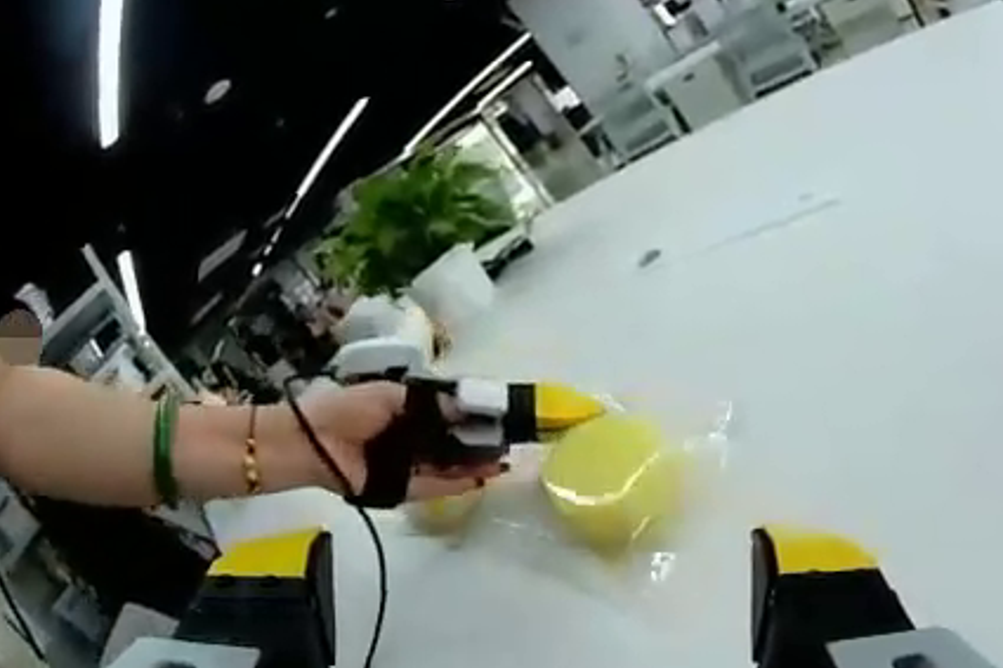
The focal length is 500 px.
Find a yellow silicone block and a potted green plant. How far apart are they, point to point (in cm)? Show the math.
Yellow silicone block: at (614, 477), depth ≈ 26.5 cm
Potted green plant: at (435, 206), depth ≈ 86.4 cm
Gap in the image plane ≈ 36.9 cm
Depth gap = 86.4 - 26.5 = 59.9 cm
Straight-line distance = √(gap in the image plane² + depth gap²) = √(36.9² + 59.9²) = 70.4 cm
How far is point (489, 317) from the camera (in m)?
0.872
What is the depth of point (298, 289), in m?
5.515
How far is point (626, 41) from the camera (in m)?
4.854
